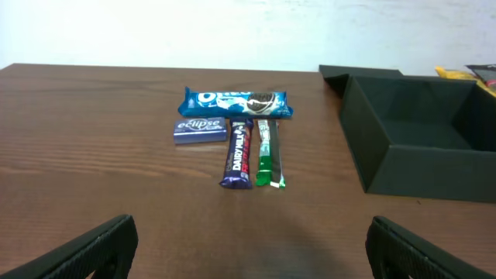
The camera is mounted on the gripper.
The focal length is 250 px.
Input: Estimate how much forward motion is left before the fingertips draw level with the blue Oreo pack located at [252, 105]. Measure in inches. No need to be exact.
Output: 13
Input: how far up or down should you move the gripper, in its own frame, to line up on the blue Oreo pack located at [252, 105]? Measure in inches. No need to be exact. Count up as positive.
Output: -2
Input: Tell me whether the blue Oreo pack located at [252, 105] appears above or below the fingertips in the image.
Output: above
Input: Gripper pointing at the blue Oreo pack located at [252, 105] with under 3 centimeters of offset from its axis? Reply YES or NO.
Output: NO
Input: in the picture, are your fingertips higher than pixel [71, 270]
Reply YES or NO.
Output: YES
